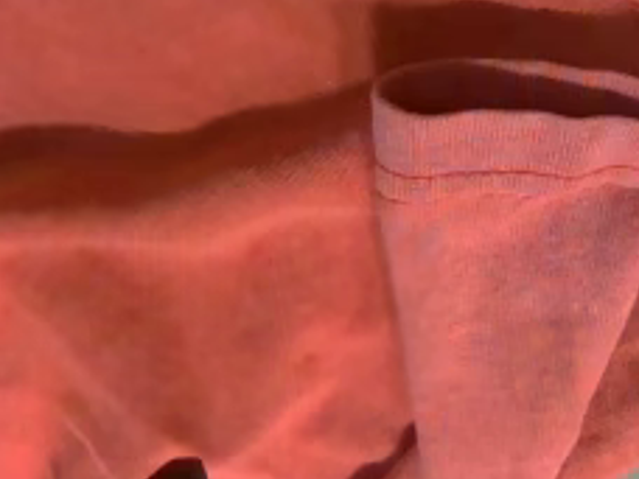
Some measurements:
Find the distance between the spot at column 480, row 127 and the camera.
0.139 m

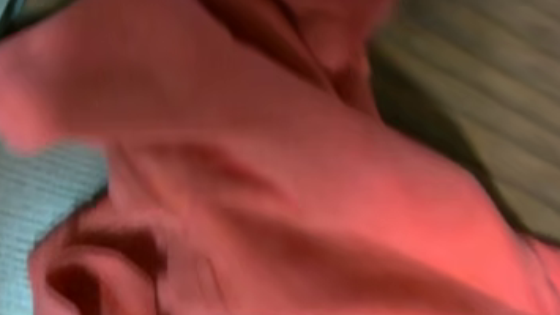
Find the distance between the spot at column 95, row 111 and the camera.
0.152 m

